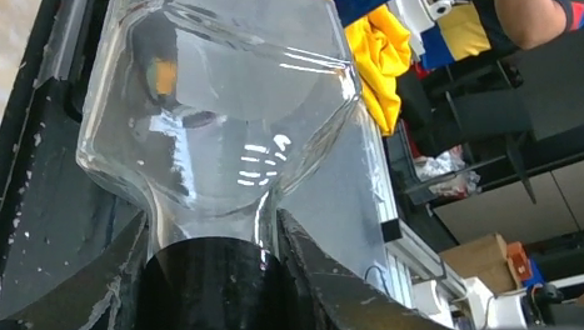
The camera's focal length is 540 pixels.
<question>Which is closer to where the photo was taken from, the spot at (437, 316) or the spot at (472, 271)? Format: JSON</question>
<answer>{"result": "spot at (437, 316)"}</answer>
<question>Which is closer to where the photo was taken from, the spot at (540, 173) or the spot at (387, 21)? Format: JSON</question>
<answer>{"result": "spot at (387, 21)"}</answer>
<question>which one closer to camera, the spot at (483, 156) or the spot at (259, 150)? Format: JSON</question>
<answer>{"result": "spot at (259, 150)"}</answer>
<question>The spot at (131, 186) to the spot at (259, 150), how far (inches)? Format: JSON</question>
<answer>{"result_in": 1.3}</answer>
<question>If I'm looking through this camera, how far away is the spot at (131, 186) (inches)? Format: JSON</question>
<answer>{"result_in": 5.0}</answer>
